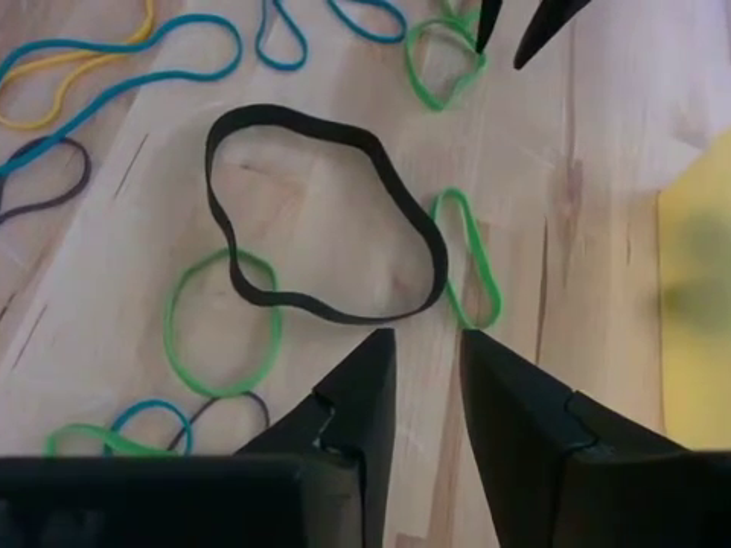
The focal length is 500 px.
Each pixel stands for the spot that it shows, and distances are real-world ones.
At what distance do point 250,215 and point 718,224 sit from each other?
0.235m

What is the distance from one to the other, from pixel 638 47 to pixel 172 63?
0.315m

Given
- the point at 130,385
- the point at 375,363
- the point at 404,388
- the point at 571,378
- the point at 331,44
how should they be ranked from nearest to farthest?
1. the point at 375,363
2. the point at 130,385
3. the point at 404,388
4. the point at 571,378
5. the point at 331,44

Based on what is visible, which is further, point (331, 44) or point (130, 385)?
point (331, 44)

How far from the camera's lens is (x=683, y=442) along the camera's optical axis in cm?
23.4

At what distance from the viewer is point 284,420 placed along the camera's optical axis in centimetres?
6.6

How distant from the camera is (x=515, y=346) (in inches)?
9.61

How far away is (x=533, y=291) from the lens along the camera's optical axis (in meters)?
0.257

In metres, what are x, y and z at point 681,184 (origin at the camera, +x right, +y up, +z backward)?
(0.188, 0.053, -0.282)

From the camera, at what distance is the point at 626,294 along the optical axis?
271 millimetres

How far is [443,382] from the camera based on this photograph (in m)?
0.230

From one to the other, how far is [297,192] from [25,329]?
12.5cm

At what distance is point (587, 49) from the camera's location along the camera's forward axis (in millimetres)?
332

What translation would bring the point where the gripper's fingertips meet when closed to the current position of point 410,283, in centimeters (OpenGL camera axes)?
(0.6, 1.3, -13.4)

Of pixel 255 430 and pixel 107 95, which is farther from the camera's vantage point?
pixel 107 95

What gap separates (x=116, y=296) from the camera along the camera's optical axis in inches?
8.22

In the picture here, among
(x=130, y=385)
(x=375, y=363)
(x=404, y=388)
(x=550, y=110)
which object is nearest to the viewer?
(x=375, y=363)

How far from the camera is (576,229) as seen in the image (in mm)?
278

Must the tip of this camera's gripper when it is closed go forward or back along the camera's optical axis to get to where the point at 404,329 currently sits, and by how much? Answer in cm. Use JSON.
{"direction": "forward", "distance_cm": 12.5}

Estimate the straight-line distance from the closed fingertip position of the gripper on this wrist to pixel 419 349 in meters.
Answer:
0.125

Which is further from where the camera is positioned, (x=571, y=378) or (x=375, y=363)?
(x=571, y=378)

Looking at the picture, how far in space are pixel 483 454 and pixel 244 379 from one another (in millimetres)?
140

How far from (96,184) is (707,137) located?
0.379 meters

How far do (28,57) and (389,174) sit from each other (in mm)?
175

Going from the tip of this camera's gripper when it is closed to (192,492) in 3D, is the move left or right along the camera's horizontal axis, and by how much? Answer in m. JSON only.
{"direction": "left", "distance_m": 0.029}

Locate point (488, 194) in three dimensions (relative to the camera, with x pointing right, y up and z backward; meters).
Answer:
(0.068, 0.044, -0.271)

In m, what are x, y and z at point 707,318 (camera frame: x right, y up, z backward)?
(0.169, -0.022, -0.235)
